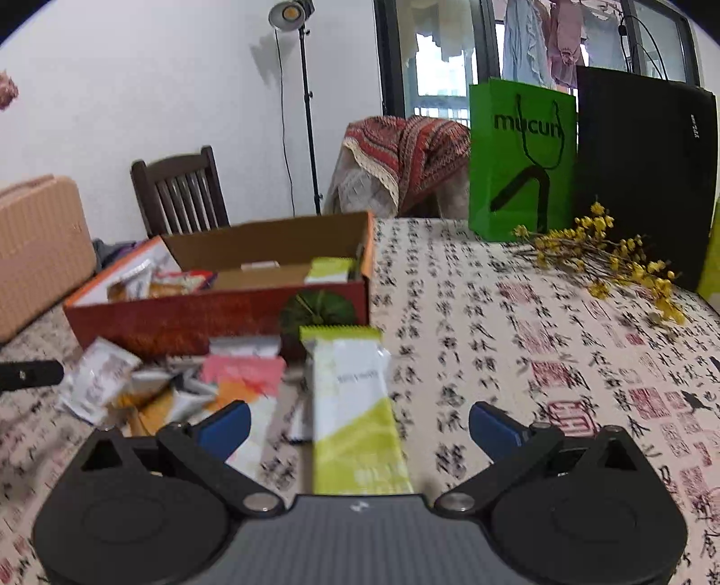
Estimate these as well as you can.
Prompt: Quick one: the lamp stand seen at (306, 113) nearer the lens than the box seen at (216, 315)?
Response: nope

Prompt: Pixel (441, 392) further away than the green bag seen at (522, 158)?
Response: nope

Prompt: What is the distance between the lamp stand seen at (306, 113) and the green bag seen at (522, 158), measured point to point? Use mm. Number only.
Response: 1419

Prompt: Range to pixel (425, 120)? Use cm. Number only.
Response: 97.8

